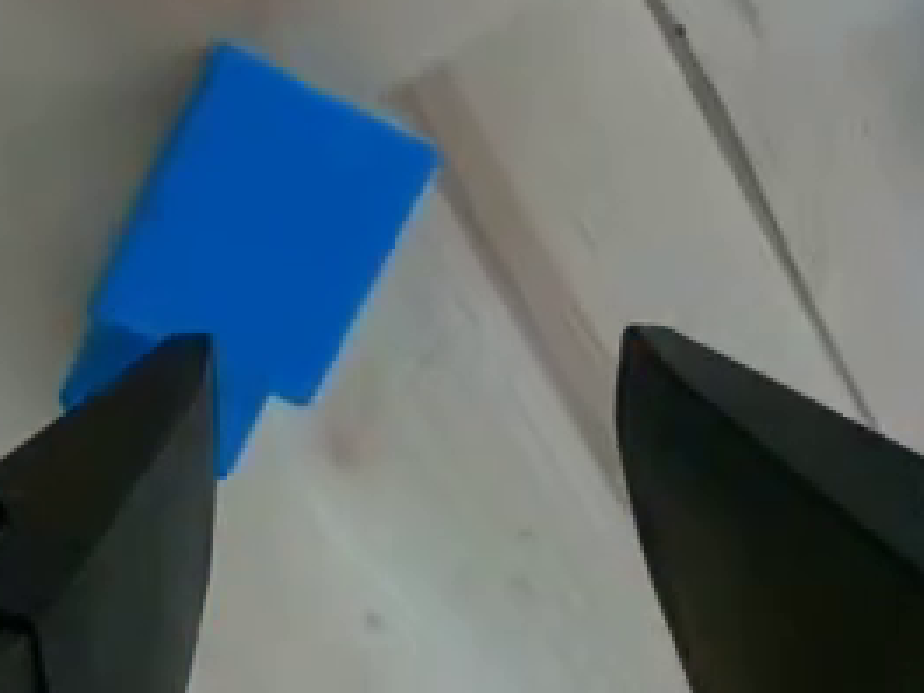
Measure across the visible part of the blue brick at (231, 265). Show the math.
Physical size: about 3.2 cm
Opposite edges: (129, 215), (352, 326)
Size in the image = sqrt((352 - 129)^2 + (326 - 215)^2) = 249 px
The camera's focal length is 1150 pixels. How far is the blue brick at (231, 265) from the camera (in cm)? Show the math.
Depth = focal length * physical size / size in the image = 1150 * 3.2 / 249 = 14.8 cm
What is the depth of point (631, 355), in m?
0.10
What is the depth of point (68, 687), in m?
0.06
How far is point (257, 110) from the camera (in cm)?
14.3
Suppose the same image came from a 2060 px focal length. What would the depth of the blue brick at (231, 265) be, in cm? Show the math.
Depth = focal length * physical size / size in the image = 2060 * 3.2 / 249 = 26.5 cm
